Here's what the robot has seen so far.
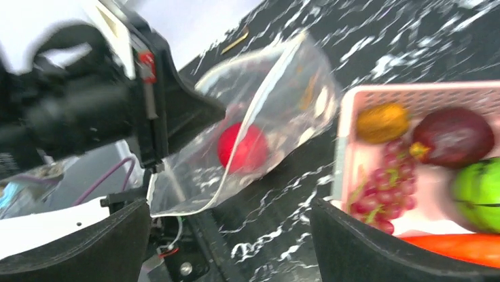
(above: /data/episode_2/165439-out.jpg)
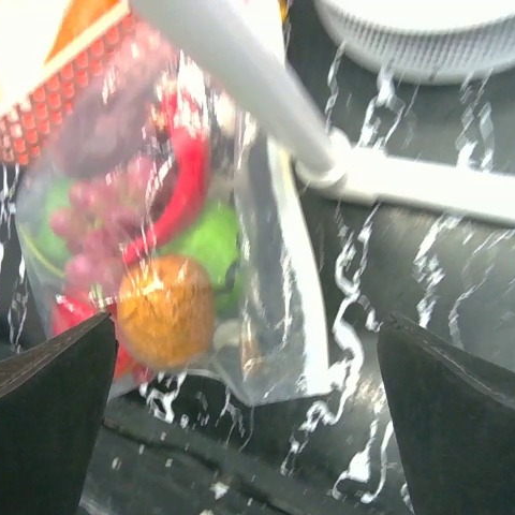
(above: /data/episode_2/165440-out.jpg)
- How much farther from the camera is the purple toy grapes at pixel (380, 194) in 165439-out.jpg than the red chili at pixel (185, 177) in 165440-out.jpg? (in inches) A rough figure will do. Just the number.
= 3
